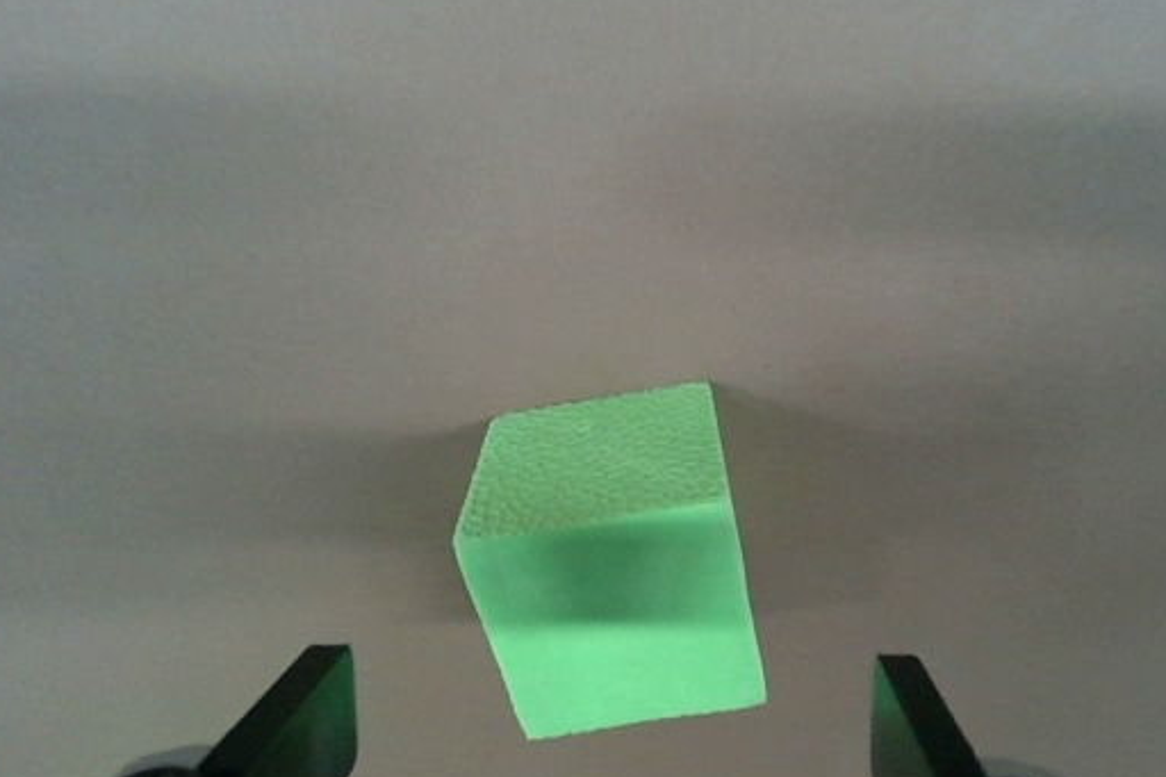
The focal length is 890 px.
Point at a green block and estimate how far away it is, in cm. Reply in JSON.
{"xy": [600, 557], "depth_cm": 19.0}
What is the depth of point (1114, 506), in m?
0.26
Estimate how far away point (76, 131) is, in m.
0.21
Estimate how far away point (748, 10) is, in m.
0.20
